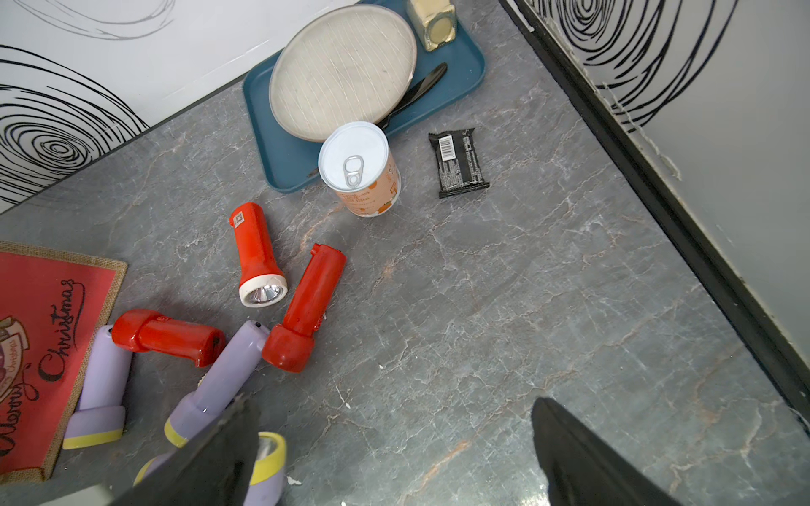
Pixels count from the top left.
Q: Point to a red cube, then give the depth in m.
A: This image doesn't seem to have a red cube in it.
